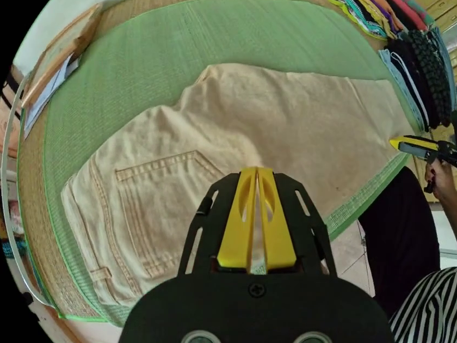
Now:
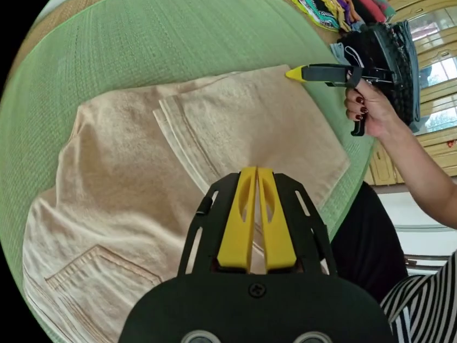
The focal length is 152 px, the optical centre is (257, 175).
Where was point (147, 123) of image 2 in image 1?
[255, 84]
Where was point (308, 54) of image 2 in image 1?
[361, 58]
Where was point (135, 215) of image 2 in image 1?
[242, 133]
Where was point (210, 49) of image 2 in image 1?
[291, 48]
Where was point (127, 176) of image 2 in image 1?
[239, 110]
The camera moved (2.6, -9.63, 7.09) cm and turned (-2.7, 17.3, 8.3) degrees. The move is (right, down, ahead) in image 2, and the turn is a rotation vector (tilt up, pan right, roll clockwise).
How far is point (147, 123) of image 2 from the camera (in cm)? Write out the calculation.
Match in image 1: (255, 84)
Lens distortion: too large to triangulate
Estimated depth ≈ 13.2 cm
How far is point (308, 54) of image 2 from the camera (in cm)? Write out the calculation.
Match in image 1: (361, 58)
Lens distortion: too large to triangulate
Estimated depth ≈ 30.3 cm
